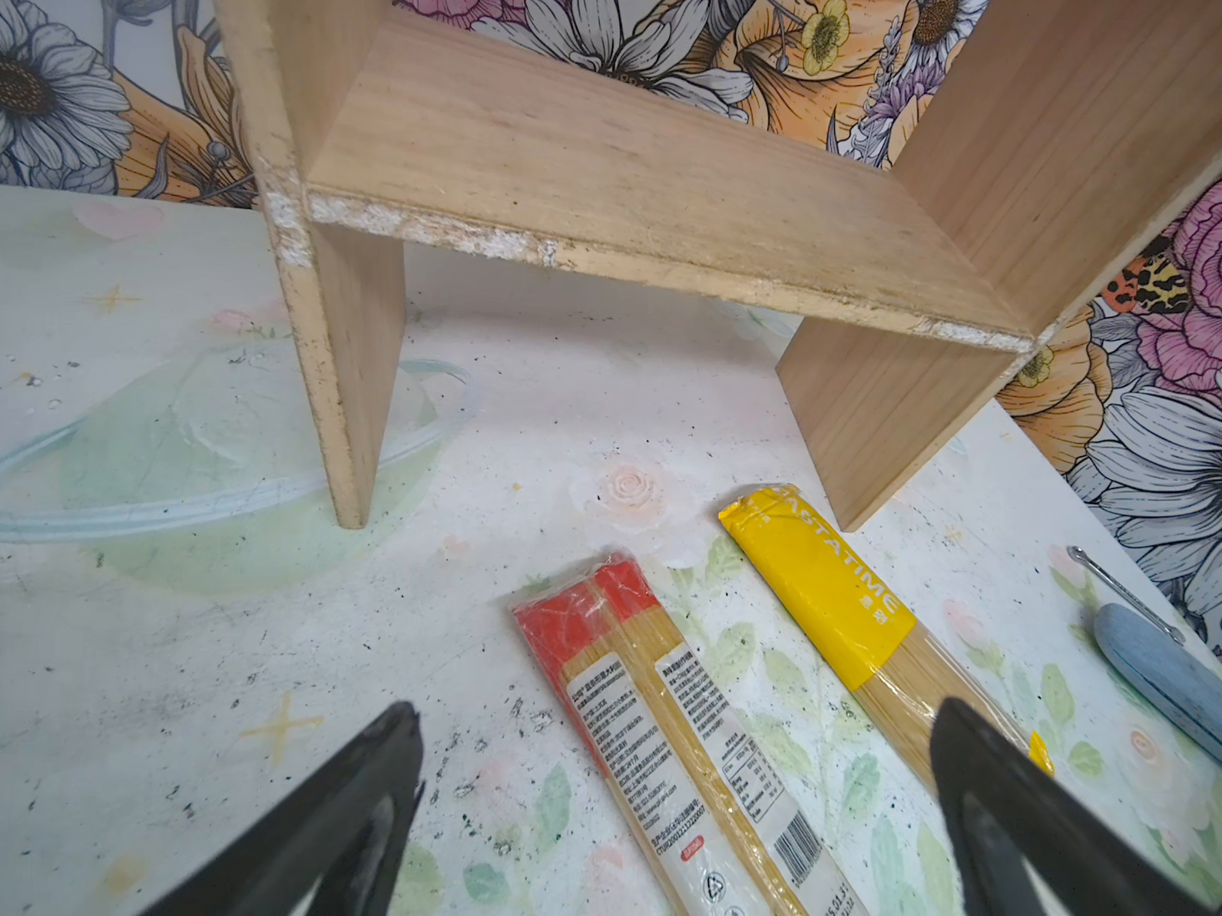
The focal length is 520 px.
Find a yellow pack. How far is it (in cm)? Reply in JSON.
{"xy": [854, 620], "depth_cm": 37.6}
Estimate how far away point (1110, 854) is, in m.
0.061
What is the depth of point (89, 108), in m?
0.406
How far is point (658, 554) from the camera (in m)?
0.390
